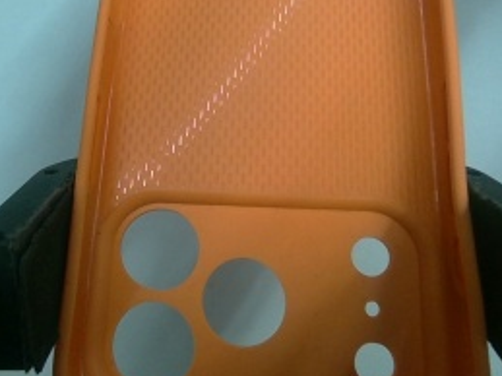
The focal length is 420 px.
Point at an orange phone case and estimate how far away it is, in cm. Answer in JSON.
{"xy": [272, 125], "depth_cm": 8.5}
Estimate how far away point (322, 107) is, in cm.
8.5
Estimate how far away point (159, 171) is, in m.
0.08
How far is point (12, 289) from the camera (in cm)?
6.2
